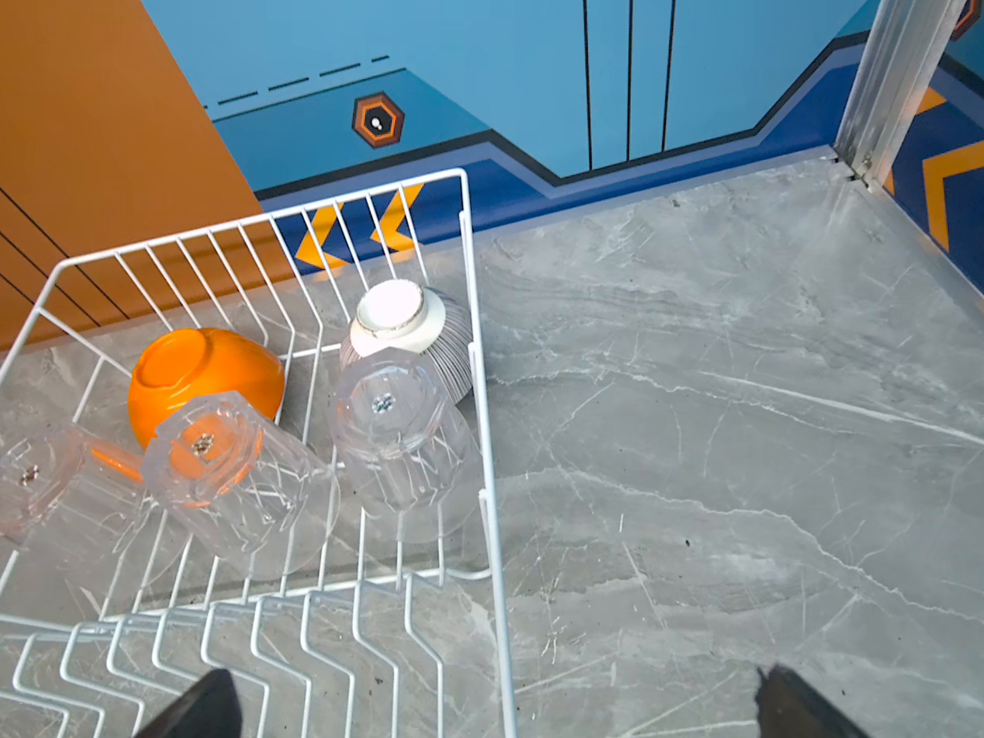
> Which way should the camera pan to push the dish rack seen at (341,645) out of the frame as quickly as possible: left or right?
Right
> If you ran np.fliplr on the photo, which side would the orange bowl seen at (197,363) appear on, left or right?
Right
